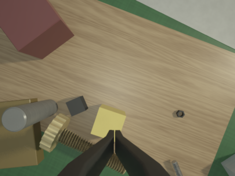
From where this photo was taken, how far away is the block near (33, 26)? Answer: Depth: 17.2 centimeters.
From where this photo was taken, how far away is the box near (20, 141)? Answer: Depth: 21.1 centimeters.
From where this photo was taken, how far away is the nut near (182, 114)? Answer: Depth: 22.8 centimeters.
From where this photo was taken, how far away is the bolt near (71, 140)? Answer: Depth: 20.1 centimeters.
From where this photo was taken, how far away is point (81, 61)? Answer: Depth: 23.0 centimeters.
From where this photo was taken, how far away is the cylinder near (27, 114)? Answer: Depth: 15.4 centimeters.
